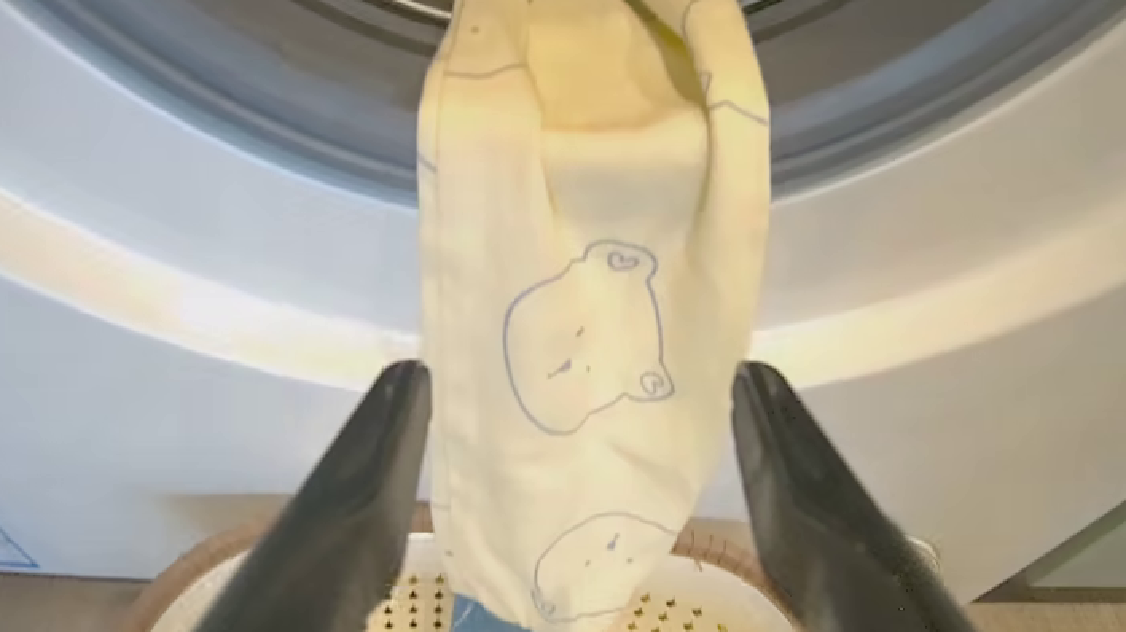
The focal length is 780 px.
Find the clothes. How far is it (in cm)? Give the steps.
Pixel: (588, 279)
Edges: (417, 218), (772, 115)
Apparent span = sqrt((772 - 417)^2 + (218 - 115)^2) = 370 px
True span ≈ 10.2 cm
Distance from the camera = focal length * true span / apparent span = 780 * 10.2 / 370 = 21.5 cm
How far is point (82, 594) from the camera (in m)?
0.435
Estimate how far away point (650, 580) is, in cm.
36.0
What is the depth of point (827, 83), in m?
0.211
